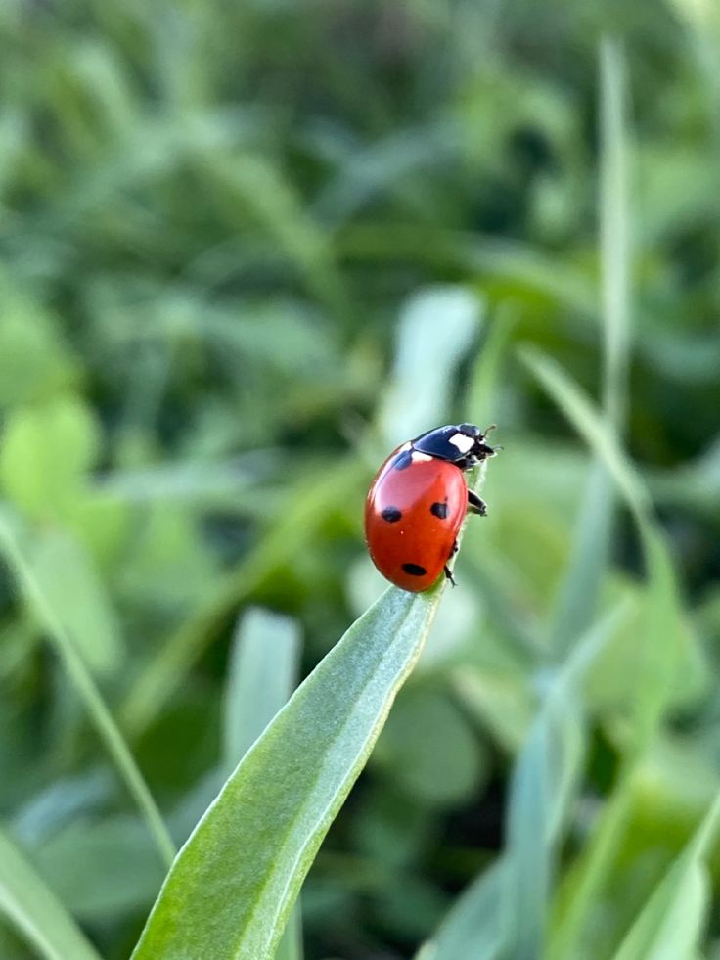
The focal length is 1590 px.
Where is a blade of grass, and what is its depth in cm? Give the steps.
Pixel: (614, 356)
Opposite edges: (561, 655), (619, 48)
Size in the image = √((619 − 561)² + (655 − 48)²) = 610 px
Real size ≈ 4.2 cm
Depth = focal length × real size / size in the image = 1590 × 4.2 / 610 = 10.9 cm
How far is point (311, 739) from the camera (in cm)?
6.4
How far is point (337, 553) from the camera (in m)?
0.12
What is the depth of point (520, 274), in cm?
14.3
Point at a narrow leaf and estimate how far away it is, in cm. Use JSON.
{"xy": [258, 677], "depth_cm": 8.4}
